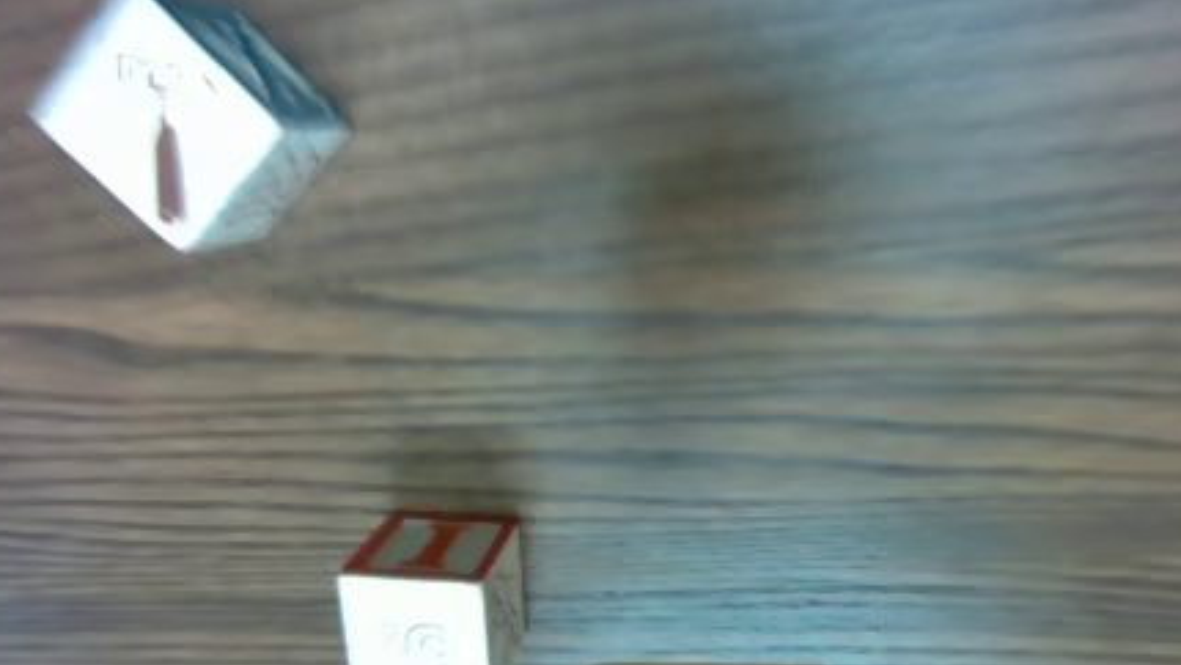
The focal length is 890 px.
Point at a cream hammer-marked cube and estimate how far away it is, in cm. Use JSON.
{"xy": [177, 108], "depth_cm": 14.5}
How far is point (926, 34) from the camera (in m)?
0.162
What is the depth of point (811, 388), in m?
0.187
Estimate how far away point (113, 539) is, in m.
0.209
